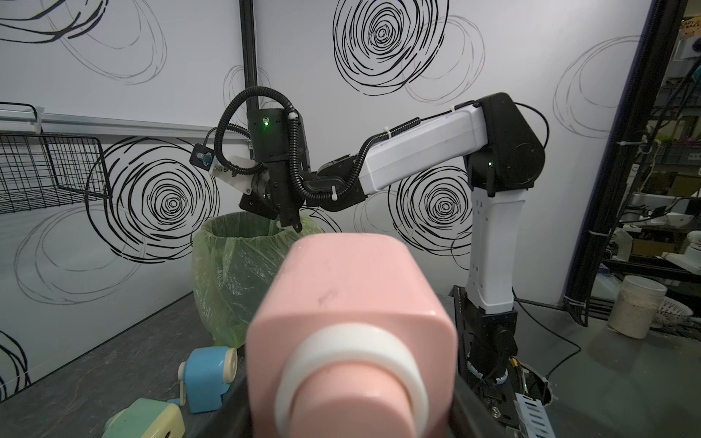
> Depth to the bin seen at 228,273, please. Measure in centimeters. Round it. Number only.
39
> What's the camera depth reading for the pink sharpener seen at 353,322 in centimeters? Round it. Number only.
6
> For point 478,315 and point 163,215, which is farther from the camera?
point 163,215
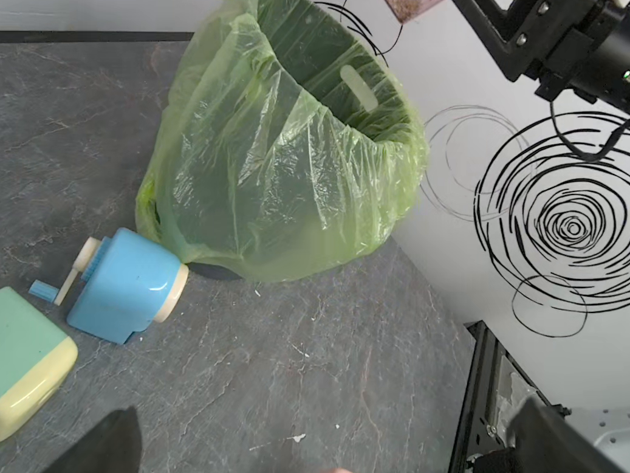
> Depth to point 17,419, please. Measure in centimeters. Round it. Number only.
25
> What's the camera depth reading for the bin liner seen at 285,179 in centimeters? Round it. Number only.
29
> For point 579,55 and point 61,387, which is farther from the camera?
point 61,387
